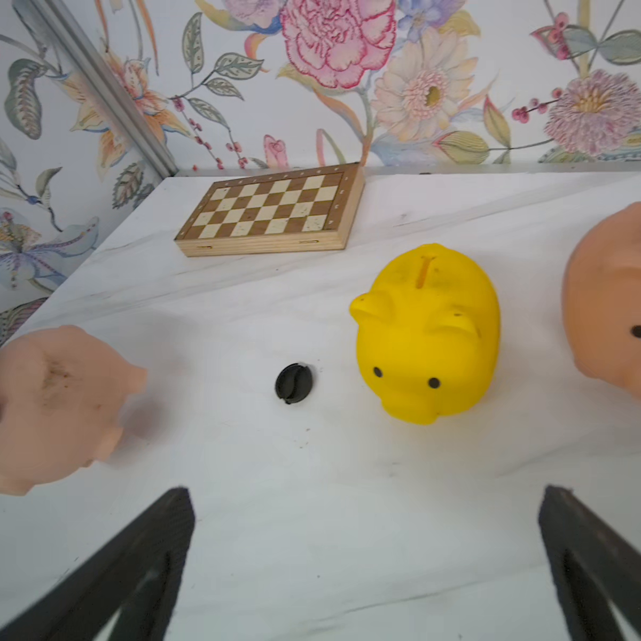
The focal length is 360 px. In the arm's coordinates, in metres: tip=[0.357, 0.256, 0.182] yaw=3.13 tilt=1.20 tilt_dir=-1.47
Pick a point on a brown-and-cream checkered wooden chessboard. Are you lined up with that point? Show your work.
Brown-and-cream checkered wooden chessboard: pixel (272, 213)
Going straight down, the gripper lands at: (440, 588)
Offset right in the image ≈ -0.158 m
Offset up in the image ≈ 0.358 m
Image right, in the arm's axes = (cos(yaw), sin(yaw)) = (cos(3.13), sin(3.13)) = (-1.000, 0.012)
Image up, in the arm's axes = (-sin(yaw), cos(yaw)) = (-0.012, -1.000)
Move = offset right × image right + offset up × image up = -0.158 × (-1.000, 0.012) + 0.358 × (-0.012, -1.000) = (0.154, -0.360) m
Goal = tip + move = (0.357, 0.256) + (0.154, -0.360) = (0.511, -0.104) m
Distance to move = √(0.154² + (-0.360)²) = 0.392 m
Lined up (within 0.02 m)? 0.392 ≥ 0.02, so no
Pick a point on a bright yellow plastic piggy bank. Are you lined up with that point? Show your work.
Bright yellow plastic piggy bank: pixel (428, 333)
Going straight down, the gripper lands at: (440, 588)
Offset right in the image ≈ 0.018 m (measured parallel to the ground, though from here the point appears left of the landing spot)
Offset up in the image ≈ 0.104 m
Image right, in the arm's axes = (cos(yaw), sin(yaw)) = (cos(3.13), sin(3.13)) = (-1.000, 0.012)
Image up, in the arm's axes = (-sin(yaw), cos(yaw)) = (-0.012, -1.000)
Move = offset right × image right + offset up × image up = 0.018 × (-1.000, 0.012) + 0.104 × (-0.012, -1.000) = (-0.019, -0.104) m
Goal = tip + move = (0.357, 0.256) + (-0.019, -0.104) = (0.338, 0.152) m
Distance to move = √((-0.019)² + (-0.104)²) = 0.106 m
Lined up (within 0.02 m)? 0.106 ≥ 0.02, so no
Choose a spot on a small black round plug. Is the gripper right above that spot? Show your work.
Small black round plug: pixel (293, 383)
Going straight down, the gripper lands at: (440, 588)
Offset right in the image ≈ -0.113 m
Offset up in the image ≈ 0.143 m
Image right, in the arm's axes = (cos(yaw), sin(yaw)) = (cos(3.13), sin(3.13)) = (-1.000, 0.012)
Image up, in the arm's axes = (-sin(yaw), cos(yaw)) = (-0.012, -1.000)
Move = offset right × image right + offset up × image up = -0.113 × (-1.000, 0.012) + 0.143 × (-0.012, -1.000) = (0.111, -0.144) m
Goal = tip + move = (0.357, 0.256) + (0.111, -0.144) = (0.468, 0.112) m
Distance to move = √(0.111² + (-0.144)²) = 0.182 m
Lined up (within 0.02 m)? 0.182 ≥ 0.02, so no
